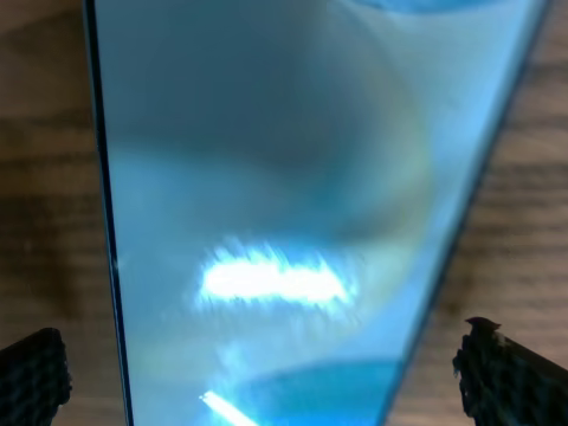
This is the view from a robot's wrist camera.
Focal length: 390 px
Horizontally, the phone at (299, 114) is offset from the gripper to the right.
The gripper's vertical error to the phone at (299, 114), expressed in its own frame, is 5.7 centimeters up.
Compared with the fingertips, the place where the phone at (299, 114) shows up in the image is higher.
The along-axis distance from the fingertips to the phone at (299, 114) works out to 0.6 centimeters.
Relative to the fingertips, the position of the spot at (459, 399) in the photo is lower.
